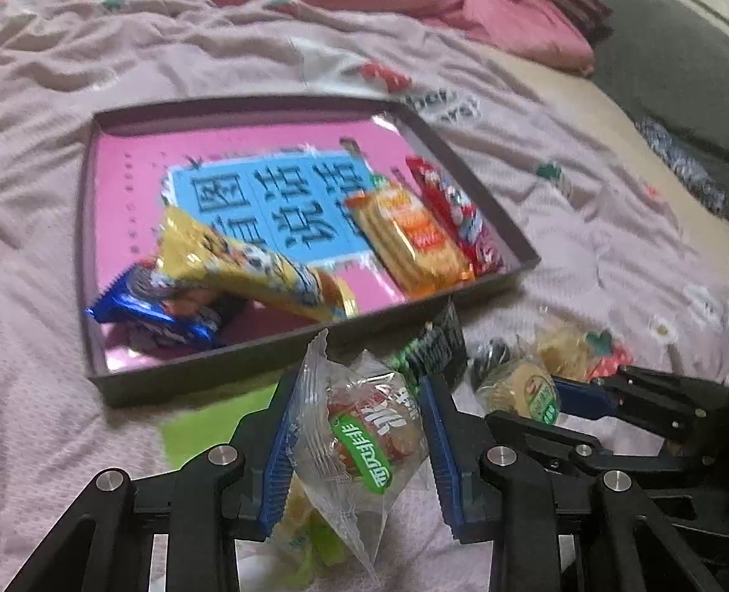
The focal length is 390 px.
depth order the spot at (389,556) vs the spot at (52,235) - farther: spot at (52,235)
depth order the spot at (215,462) vs the spot at (614,117) - farther: spot at (614,117)
depth order the spot at (687,405) vs the spot at (382,152) - farther: spot at (382,152)
viewer distance to the spot at (426,77) (mm): 473
